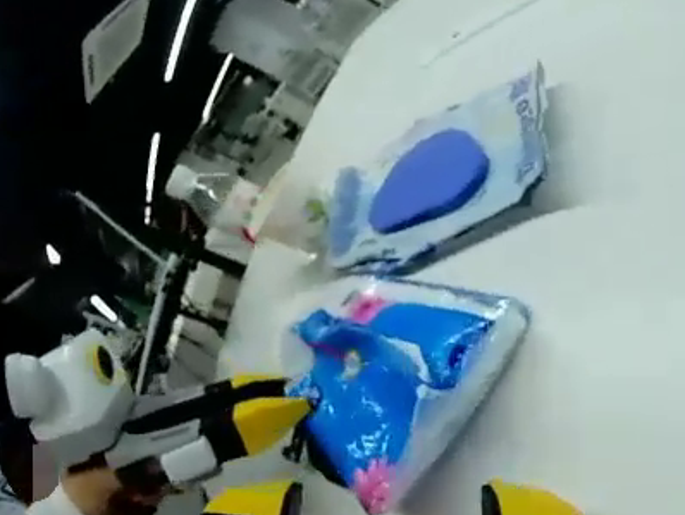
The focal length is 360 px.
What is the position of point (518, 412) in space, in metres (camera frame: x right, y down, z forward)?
(0.071, 0.062, 0.125)

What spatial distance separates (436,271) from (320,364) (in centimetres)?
8.9

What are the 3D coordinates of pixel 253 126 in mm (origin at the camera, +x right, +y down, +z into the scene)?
(-1135, -1672, 4322)

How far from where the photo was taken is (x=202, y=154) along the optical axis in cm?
492.2

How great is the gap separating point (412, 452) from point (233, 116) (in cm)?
525.8

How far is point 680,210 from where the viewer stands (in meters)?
0.095

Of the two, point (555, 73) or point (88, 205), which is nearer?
point (555, 73)

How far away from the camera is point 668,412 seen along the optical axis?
0.073m

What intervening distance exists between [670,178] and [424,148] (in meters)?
0.179

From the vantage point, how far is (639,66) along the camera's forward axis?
13.2cm

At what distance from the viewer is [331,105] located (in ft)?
2.419

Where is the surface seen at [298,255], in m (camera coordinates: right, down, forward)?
(-0.055, -0.003, 0.454)

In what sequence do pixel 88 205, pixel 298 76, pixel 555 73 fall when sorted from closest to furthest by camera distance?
pixel 555 73 → pixel 88 205 → pixel 298 76

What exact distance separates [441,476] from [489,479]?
0.028 metres

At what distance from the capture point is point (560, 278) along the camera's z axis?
137mm

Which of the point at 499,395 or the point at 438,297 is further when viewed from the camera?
the point at 438,297

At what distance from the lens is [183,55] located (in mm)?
4223

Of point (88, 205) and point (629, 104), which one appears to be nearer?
point (629, 104)

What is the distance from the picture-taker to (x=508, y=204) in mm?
166

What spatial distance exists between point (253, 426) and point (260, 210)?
0.218 metres

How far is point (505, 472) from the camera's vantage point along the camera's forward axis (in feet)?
0.381

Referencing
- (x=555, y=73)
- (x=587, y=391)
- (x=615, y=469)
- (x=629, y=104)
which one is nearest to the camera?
(x=615, y=469)

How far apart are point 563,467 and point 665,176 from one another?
0.127 m
